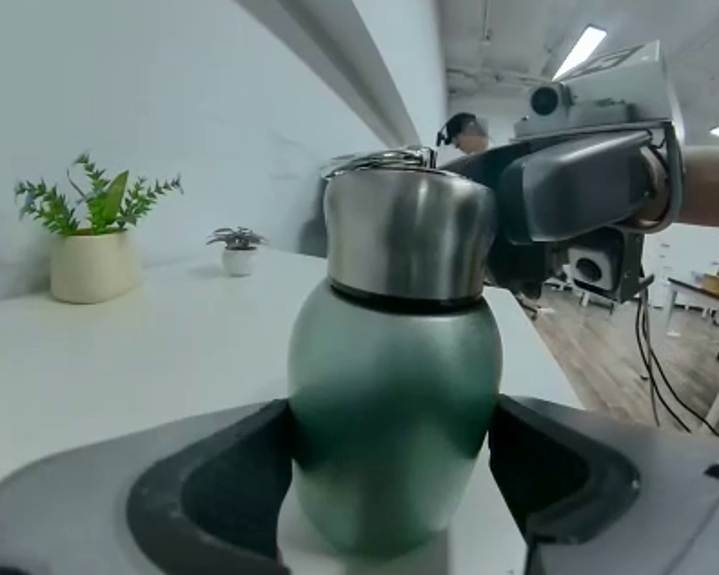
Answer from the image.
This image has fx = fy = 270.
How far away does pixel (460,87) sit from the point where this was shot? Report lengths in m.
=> 3.465m.
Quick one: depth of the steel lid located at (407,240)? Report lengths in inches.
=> 2.3in.
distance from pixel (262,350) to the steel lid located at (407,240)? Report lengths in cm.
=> 21.9cm.
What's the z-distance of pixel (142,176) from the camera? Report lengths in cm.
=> 38.3cm.
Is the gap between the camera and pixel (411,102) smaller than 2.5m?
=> Yep.
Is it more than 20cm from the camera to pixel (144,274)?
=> Yep.
